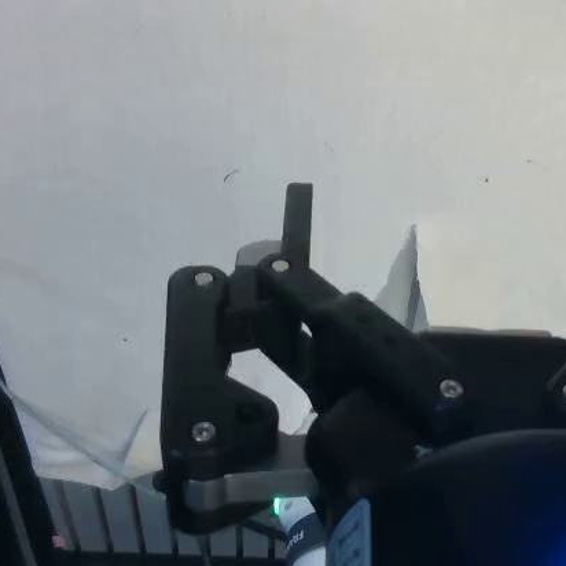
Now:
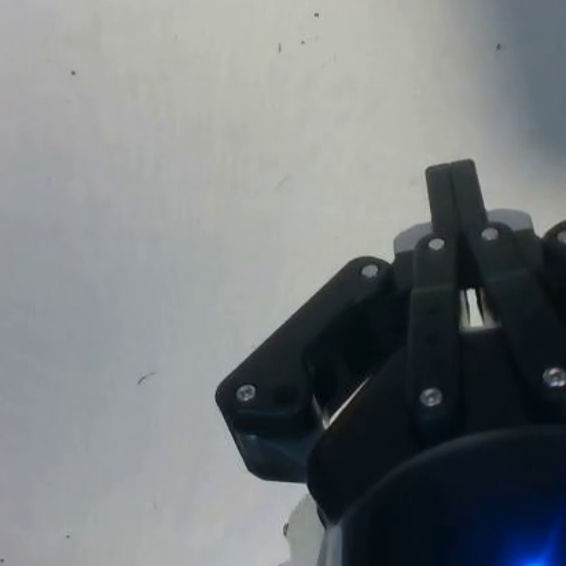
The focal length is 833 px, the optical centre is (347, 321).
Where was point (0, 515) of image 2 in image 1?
[120, 299]
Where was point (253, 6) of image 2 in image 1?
out of view
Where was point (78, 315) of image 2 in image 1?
[163, 113]
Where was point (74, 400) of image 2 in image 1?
[169, 195]
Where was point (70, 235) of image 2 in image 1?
[146, 34]
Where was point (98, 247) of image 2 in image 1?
[172, 45]
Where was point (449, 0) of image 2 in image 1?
out of view
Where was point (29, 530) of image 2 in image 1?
[146, 313]
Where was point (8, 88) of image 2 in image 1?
out of view
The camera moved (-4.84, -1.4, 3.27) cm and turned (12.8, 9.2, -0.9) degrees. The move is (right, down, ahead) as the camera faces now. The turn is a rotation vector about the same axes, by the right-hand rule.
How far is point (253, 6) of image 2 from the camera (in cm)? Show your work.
In image 1: out of view, so can't triangulate
Depth ≈ 47.1 cm
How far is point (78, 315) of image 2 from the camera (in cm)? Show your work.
In image 1: (163, 113)
Lens distortion: small
Corrected for the turn = (163, 113) rotated by (-12.8, -9.2, 0.9) degrees = (26, 294)
Disparity in x = 26 - 78 = -52 px
Pixels from centre = 26 - 347 = -321 px
Depth = (focal length · move right - pixels from centre · move ahead) / disparity = (833 · (-4.84) - (-321) · 3.27) / (-52) = (-4031.72 - (-1049.67)) / (-52) = -2982.05 / (-52) = 57.3 cm
